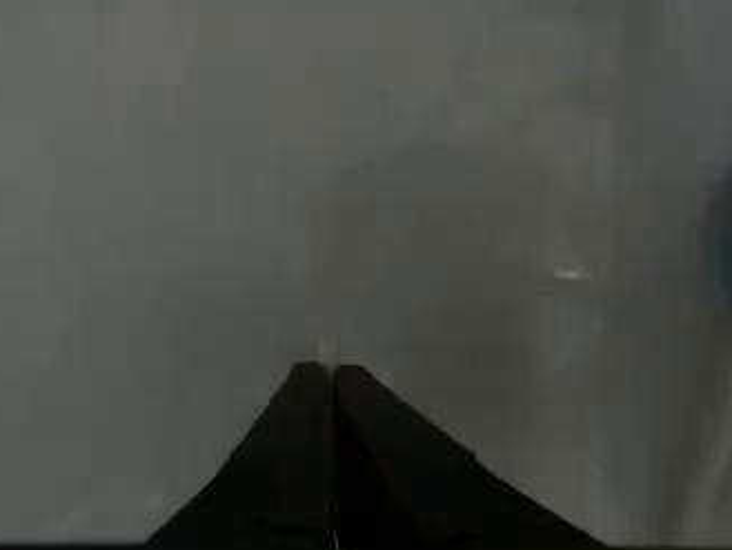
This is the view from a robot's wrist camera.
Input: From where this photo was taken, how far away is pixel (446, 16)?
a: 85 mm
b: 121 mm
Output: b: 121 mm
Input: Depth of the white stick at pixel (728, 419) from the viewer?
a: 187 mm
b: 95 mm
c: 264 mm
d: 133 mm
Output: d: 133 mm
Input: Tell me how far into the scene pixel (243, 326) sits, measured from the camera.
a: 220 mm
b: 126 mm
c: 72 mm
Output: b: 126 mm
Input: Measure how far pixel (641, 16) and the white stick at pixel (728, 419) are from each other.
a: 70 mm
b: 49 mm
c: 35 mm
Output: a: 70 mm
